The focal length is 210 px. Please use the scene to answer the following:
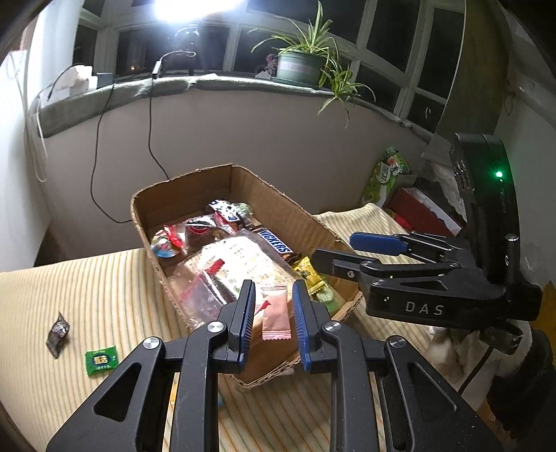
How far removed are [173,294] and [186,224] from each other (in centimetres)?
10.1

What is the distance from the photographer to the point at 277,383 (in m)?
0.160

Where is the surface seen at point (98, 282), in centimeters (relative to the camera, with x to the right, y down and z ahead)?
(-20.9, 6.2, 18.6)

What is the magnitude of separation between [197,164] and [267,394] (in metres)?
0.510

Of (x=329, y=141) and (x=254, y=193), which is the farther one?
(x=329, y=141)

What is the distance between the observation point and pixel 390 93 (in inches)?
53.66

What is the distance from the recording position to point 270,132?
20.80 inches

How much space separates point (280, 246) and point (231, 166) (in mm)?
148

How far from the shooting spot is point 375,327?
0.703 ft

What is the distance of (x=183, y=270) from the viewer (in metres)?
0.206

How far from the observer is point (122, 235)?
509 millimetres

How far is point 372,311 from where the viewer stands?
9.6cm

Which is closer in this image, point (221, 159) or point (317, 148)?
point (221, 159)

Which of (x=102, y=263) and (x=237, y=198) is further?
(x=237, y=198)

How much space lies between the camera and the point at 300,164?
64.2cm

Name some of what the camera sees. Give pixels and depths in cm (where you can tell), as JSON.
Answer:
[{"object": "pink sachet", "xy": [276, 315], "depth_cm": 15.8}, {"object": "dark wrapped sweet", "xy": [58, 334]}, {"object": "green packet", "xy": [101, 360]}]

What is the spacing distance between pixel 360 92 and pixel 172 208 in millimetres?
1629

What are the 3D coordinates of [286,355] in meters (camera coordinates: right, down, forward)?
(0.012, 0.120, 0.181)
